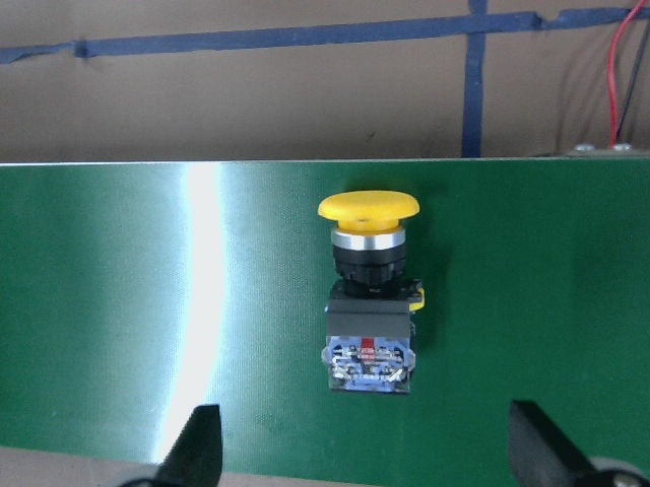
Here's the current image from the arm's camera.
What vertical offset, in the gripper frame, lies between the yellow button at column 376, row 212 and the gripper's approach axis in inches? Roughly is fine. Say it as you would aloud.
Up by three inches

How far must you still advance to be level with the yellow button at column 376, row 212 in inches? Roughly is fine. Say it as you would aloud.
One inch

